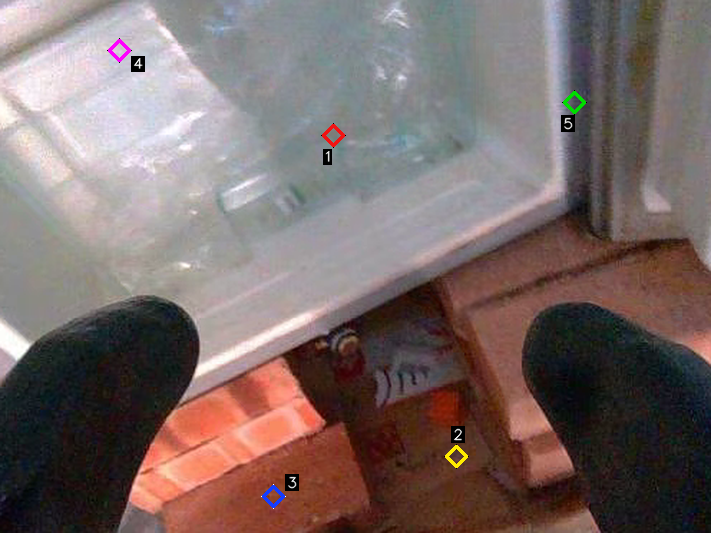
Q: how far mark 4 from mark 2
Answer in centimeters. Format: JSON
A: {"result_cm": 49.5}
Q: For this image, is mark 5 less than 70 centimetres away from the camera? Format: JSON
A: {"result": true}
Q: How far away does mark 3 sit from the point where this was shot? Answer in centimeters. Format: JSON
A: {"result_cm": 57.8}
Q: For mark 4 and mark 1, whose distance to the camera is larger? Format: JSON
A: {"result": "mark 1"}
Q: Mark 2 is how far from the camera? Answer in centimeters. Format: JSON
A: {"result_cm": 61.6}
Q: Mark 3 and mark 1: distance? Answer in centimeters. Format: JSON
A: {"result_cm": 36.3}
